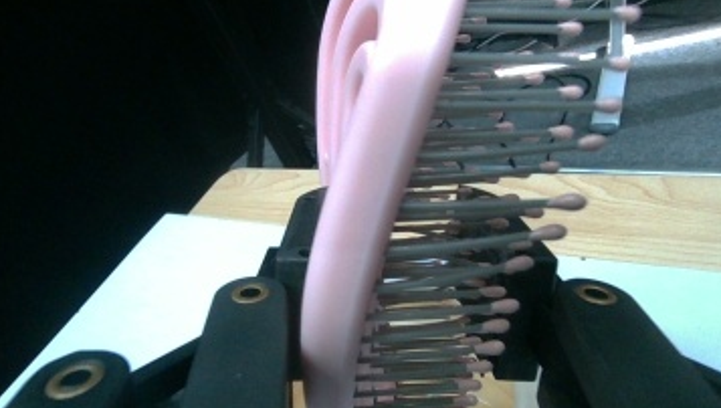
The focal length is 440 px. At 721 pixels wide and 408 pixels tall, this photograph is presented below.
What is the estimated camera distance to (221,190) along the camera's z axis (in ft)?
1.637

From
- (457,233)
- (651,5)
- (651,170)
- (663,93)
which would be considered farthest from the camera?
(651,5)

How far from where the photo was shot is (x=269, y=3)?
1.248 meters

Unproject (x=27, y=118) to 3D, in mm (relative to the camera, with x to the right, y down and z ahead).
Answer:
(-686, -177, 883)

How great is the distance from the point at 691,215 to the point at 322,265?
31.1 cm

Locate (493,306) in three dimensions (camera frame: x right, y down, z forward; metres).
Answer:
(0.023, 0.018, 0.076)

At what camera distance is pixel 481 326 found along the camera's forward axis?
7.7cm

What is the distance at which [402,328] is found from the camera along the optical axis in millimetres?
77

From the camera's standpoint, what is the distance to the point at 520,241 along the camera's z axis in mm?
74

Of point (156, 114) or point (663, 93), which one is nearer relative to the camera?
point (156, 114)

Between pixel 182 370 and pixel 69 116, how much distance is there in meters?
1.099

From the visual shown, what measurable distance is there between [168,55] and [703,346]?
123.8 centimetres

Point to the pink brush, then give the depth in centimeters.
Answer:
[370,180], 5.6 centimeters

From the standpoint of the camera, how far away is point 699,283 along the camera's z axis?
0.754 ft

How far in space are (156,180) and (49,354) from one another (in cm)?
85.8

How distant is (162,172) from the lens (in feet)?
3.826

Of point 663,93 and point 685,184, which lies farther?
point 663,93

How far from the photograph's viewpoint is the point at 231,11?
1.183 m
